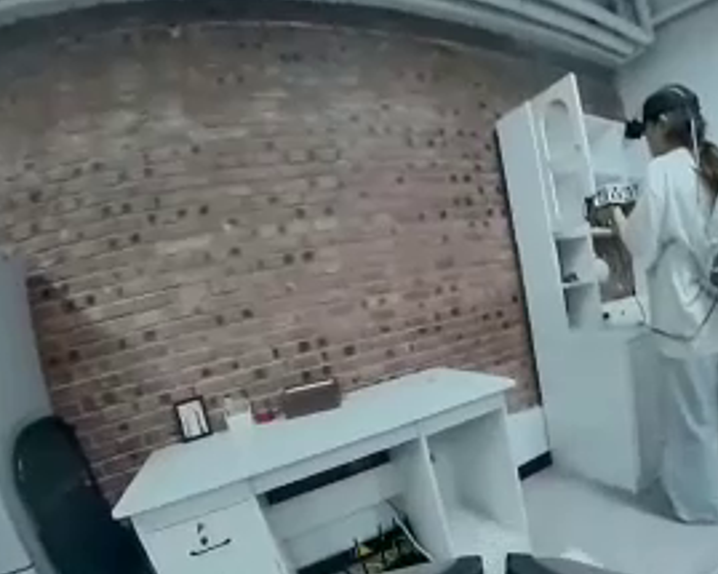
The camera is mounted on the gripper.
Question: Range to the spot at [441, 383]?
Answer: roughly 1.44 m

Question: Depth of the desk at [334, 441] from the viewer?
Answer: roughly 1.06 m

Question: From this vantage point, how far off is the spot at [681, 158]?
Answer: roughly 0.97 m

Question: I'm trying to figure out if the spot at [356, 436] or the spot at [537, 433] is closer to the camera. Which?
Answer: the spot at [356, 436]

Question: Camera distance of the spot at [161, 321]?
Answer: roughly 1.49 m

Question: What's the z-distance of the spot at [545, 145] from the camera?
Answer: roughly 1.67 m

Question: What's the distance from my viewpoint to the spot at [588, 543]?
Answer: roughly 1.12 m

